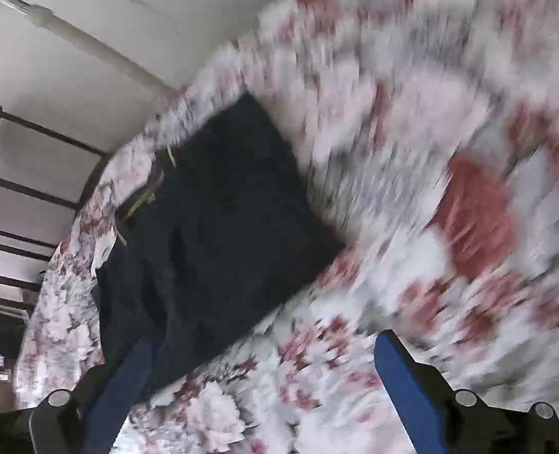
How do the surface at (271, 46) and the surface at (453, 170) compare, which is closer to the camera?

The surface at (453, 170).

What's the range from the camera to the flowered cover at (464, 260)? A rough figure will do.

Around 157 mm.

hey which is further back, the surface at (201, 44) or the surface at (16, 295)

The surface at (16, 295).

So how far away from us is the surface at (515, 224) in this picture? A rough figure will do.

Around 140 mm.

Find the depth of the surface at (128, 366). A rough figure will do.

Around 84 mm.

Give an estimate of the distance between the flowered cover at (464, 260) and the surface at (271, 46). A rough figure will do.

Around 261 mm.

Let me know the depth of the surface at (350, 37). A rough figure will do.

Around 250 mm.

